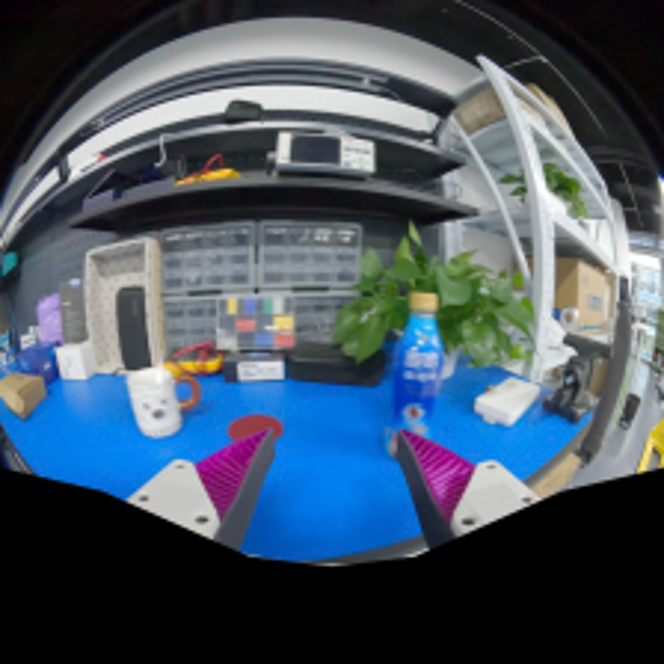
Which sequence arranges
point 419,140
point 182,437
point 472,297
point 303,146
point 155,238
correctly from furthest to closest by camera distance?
point 419,140 → point 155,238 → point 303,146 → point 472,297 → point 182,437

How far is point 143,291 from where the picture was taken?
0.50 m

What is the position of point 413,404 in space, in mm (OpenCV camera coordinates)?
(97, 90, 295)

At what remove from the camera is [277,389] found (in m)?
0.53

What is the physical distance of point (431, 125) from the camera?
0.80 m

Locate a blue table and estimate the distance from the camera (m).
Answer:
[327,446], 0.350 m

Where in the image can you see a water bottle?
[419, 366]

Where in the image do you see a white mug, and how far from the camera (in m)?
(164,398), 0.311 m

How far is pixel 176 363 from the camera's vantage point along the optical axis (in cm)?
54.0

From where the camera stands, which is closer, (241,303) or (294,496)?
(294,496)

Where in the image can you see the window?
(644,271)

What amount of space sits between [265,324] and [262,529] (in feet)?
1.60

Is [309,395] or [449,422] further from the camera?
[309,395]

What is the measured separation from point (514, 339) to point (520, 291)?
0.595 ft

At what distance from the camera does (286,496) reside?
248 millimetres

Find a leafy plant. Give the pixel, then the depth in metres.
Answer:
(463, 294), 0.354 metres

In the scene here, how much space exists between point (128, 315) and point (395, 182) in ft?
3.20

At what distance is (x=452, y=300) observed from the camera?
1.096 feet

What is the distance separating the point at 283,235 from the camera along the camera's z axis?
63.6cm

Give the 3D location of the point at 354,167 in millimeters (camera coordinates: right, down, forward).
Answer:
(43, -345, 469)

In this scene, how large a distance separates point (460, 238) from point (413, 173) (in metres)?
0.32

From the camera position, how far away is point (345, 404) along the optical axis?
47.5 centimetres
